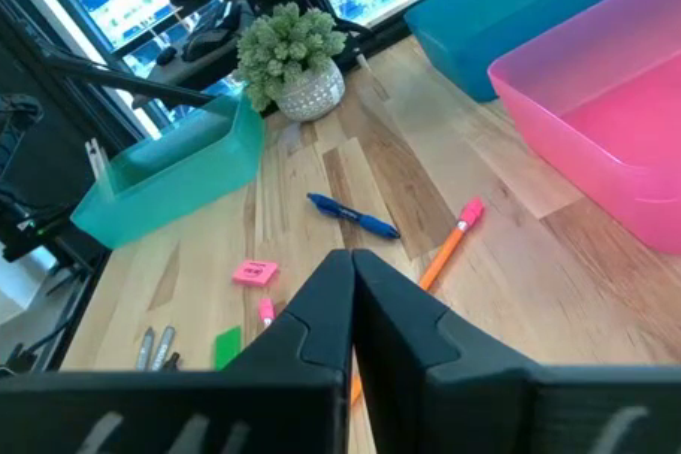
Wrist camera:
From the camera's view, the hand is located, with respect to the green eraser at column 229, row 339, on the right.
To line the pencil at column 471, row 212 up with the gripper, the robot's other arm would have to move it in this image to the left.
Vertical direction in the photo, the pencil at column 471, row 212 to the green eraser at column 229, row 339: down.
